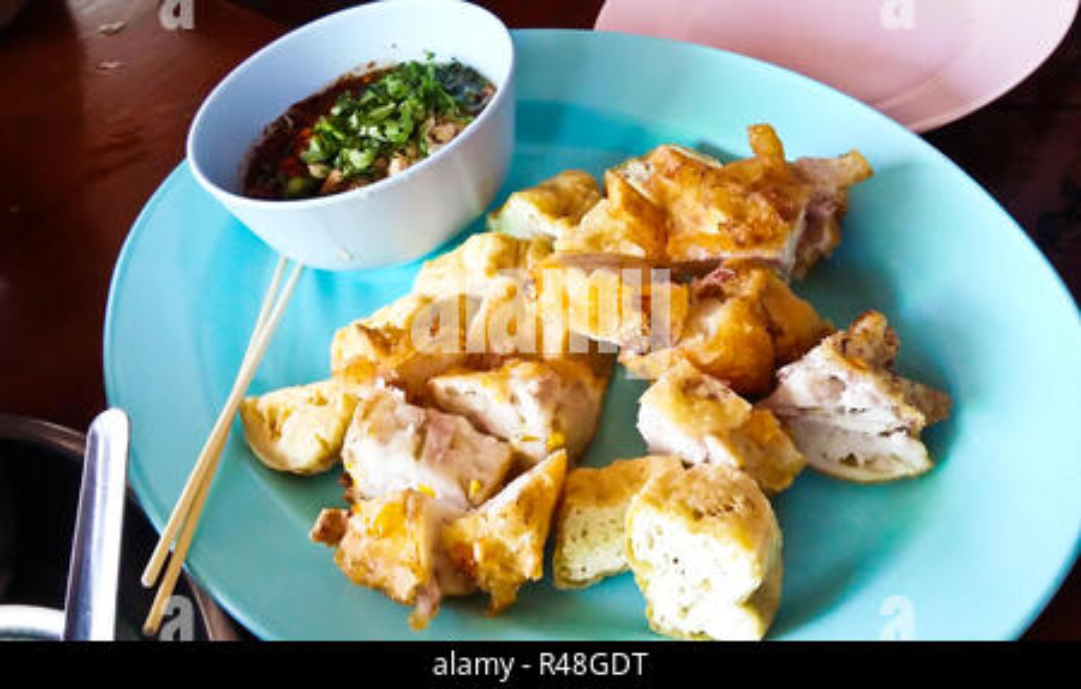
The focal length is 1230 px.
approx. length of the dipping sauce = 0.07m
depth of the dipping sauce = 0.35m
